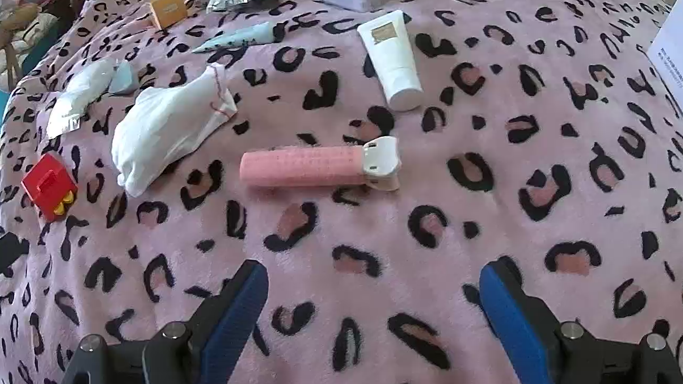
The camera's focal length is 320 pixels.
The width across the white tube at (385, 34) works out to 0.033 m.
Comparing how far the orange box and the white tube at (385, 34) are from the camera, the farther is the orange box.
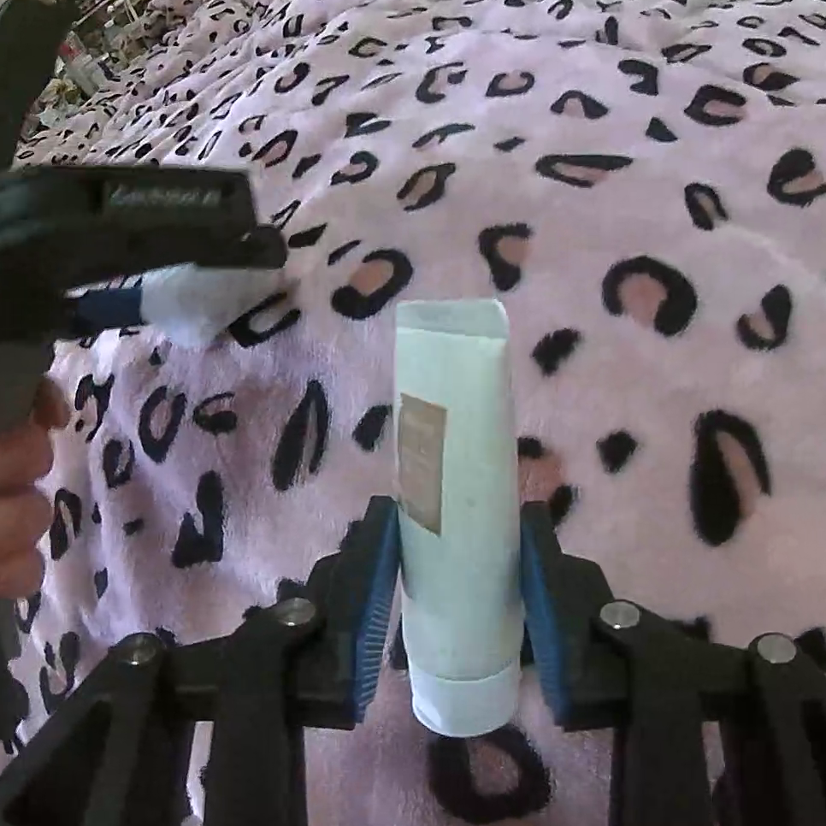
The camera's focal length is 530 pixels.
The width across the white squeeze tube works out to 0.025 m.
